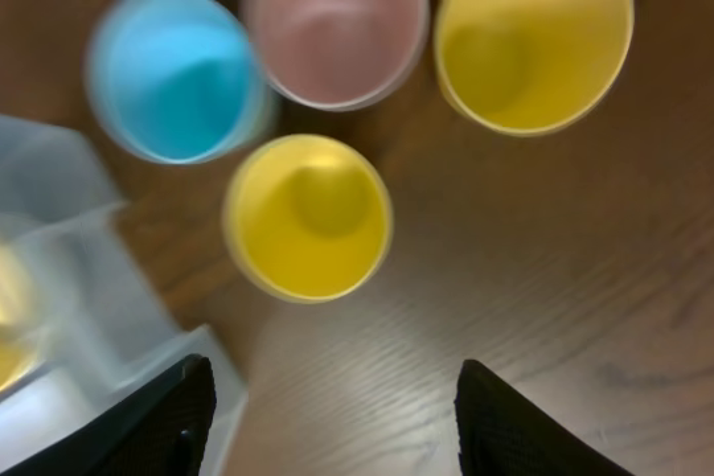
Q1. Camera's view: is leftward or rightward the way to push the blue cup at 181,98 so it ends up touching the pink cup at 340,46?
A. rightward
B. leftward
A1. A.

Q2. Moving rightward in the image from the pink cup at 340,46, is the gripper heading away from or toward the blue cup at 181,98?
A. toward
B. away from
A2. B.

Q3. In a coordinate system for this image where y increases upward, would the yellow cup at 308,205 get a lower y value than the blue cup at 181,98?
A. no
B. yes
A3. B.

